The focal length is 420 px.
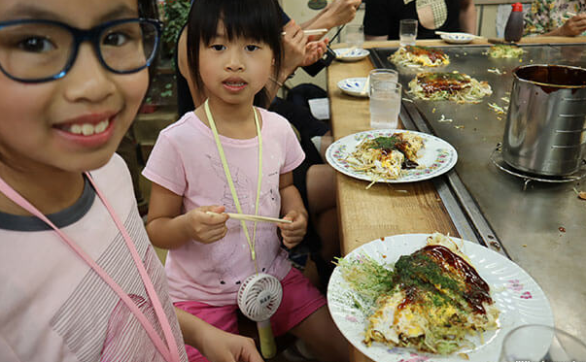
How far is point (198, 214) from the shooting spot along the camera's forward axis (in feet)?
4.00

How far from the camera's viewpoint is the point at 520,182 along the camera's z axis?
1.26 m

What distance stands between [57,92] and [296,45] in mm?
1592

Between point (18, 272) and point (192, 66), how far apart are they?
3.21ft

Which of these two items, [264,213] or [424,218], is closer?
[424,218]

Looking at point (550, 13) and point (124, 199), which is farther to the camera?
point (550, 13)

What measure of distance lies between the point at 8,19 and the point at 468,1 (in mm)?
4332

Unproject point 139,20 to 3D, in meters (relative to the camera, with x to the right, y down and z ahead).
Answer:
(-0.23, -0.24, 0.63)

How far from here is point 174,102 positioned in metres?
3.69

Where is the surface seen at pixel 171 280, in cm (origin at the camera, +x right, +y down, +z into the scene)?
(-42, 35, 145)

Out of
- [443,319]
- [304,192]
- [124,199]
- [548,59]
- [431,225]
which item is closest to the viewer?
[443,319]

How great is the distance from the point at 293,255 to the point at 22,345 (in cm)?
181

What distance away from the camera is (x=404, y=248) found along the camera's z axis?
0.97 m

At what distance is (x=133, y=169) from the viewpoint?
3198mm

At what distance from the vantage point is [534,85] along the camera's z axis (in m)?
1.17

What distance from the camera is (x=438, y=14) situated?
3790mm

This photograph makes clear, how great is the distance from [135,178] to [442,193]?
2586 mm

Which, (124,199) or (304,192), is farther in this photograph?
(304,192)

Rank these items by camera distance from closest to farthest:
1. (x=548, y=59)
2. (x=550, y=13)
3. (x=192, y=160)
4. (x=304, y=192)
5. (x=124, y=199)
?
(x=124, y=199), (x=192, y=160), (x=304, y=192), (x=548, y=59), (x=550, y=13)

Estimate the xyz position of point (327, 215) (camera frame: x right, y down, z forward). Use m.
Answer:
(0.16, 0.17, 2.04)

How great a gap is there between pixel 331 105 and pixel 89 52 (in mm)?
1600

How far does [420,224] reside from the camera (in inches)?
43.6

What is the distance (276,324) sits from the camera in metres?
1.43
